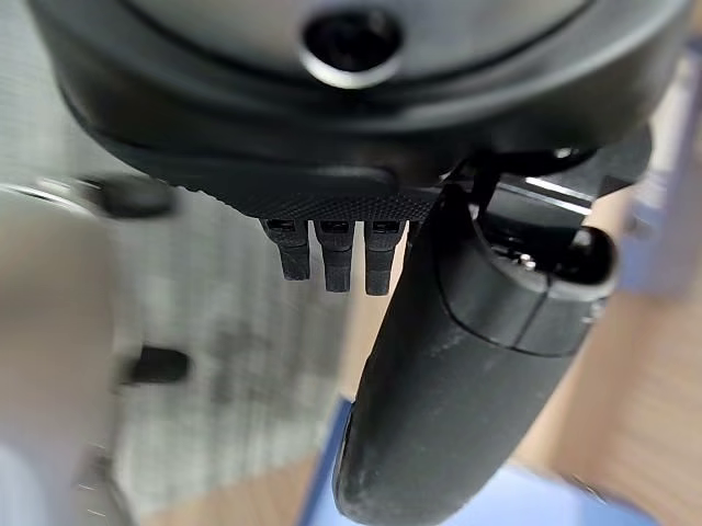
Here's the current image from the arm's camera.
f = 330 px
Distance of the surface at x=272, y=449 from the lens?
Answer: 77.9 centimetres
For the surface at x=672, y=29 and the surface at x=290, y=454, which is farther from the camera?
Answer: The surface at x=290, y=454
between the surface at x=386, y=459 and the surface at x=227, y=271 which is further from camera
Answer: The surface at x=227, y=271
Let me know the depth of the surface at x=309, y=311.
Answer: 73.9 centimetres
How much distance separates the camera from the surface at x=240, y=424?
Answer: 72.0 centimetres
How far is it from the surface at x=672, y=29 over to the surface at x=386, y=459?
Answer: 8.7 centimetres
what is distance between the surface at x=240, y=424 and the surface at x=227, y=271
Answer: 34.3 centimetres
